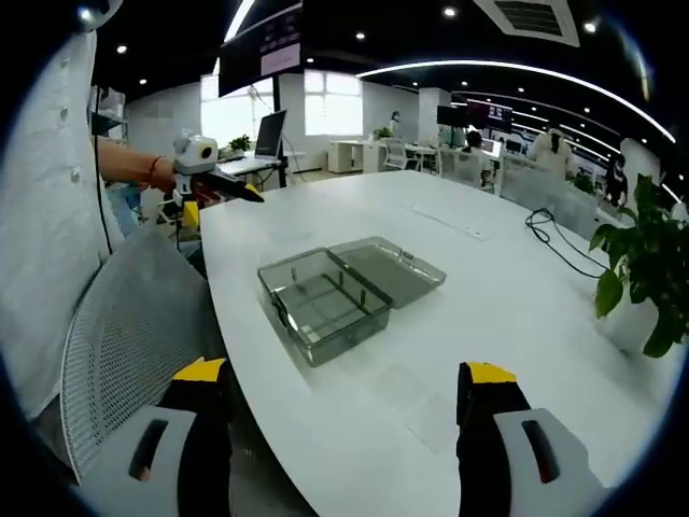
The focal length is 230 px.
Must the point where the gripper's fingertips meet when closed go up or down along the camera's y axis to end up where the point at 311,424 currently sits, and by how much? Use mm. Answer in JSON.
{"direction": "down", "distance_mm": 90}

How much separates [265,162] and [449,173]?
6.148ft

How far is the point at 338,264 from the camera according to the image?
1.117ft

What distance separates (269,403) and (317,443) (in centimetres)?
6.4

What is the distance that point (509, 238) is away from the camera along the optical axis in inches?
19.80

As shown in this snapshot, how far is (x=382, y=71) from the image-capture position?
13.126ft

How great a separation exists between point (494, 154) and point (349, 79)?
172.78 inches

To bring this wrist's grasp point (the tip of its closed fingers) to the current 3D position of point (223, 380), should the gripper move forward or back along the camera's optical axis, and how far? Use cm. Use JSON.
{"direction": "back", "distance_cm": 4.3}

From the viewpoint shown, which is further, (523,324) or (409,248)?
(409,248)

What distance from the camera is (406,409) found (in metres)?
0.184

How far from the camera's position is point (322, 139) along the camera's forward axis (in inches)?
189.74

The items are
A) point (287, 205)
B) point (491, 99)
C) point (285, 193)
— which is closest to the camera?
point (287, 205)

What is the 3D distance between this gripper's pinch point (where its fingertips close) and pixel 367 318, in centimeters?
11.0

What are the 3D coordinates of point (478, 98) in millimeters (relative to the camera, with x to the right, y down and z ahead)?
(3489, -4325, 4027)

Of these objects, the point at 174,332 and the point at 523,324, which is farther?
the point at 523,324

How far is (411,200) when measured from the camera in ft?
2.395

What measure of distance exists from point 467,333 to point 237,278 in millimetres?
374

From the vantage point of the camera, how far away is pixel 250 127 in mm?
3887

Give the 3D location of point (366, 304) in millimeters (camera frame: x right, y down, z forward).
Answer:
(28, 55, 300)

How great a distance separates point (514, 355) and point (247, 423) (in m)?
0.322

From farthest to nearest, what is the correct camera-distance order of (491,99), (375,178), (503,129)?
(491,99)
(503,129)
(375,178)

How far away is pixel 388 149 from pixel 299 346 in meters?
3.920

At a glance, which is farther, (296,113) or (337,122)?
(337,122)

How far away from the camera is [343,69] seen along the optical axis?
13.354ft

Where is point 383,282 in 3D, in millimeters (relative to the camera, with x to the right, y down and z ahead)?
(53, 27, 314)

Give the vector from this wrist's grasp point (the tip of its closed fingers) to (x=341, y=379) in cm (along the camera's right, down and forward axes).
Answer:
(-0.8, 6.0, 9.2)

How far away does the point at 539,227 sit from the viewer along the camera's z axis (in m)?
0.580
